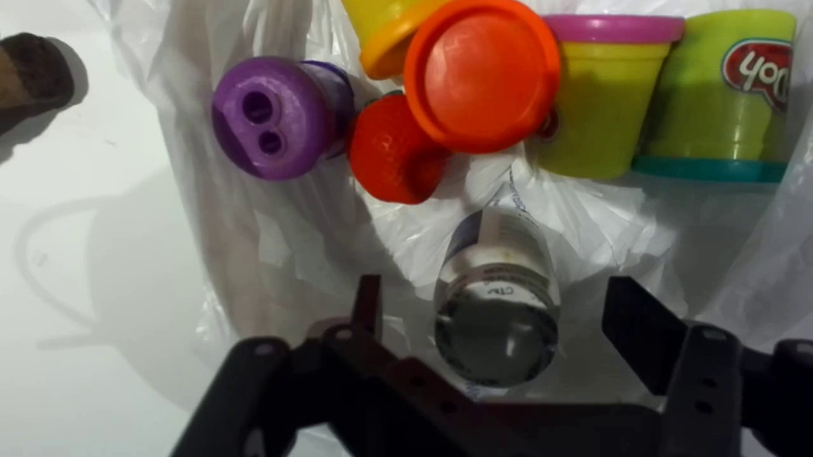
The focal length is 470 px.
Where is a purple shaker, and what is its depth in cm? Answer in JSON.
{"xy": [283, 110], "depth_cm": 16.7}
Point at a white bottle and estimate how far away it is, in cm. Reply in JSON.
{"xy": [498, 289], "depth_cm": 14.7}
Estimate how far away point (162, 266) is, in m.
0.272
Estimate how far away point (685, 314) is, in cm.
17.9
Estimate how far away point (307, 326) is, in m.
0.175
